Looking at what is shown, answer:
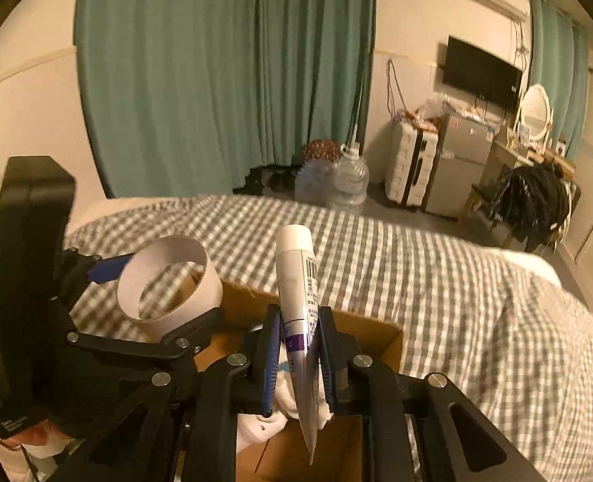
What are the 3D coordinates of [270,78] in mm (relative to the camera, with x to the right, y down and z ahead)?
(-219, -1365, 1757)

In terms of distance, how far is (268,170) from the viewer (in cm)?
215.3

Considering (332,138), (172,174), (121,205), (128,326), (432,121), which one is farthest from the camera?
(332,138)

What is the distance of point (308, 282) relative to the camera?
0.378 ft

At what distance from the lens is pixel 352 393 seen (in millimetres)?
65

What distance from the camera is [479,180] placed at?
1448 millimetres

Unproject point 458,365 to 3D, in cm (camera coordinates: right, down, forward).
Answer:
(19.4, 14.7, 22.3)

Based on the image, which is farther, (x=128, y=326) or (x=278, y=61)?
(x=278, y=61)

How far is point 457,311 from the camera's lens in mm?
279

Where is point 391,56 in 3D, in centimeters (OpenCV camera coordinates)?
(73.1, -144.3, 142.4)

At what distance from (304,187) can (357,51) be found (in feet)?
4.156

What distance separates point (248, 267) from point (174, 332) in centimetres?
24.6

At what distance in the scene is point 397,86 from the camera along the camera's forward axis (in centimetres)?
155.9

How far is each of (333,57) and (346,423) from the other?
2.247 m

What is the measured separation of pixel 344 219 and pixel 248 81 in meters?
1.815

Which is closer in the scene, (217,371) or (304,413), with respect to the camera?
(217,371)

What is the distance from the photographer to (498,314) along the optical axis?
0.889 ft

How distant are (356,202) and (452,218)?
0.846m

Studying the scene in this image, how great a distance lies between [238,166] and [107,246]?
1.644 meters

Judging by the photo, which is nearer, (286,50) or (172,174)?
(172,174)

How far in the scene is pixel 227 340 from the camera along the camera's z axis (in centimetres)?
29.3

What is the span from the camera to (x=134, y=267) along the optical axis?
0.569 feet

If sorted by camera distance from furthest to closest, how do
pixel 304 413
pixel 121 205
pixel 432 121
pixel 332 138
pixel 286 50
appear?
pixel 332 138, pixel 286 50, pixel 432 121, pixel 121 205, pixel 304 413
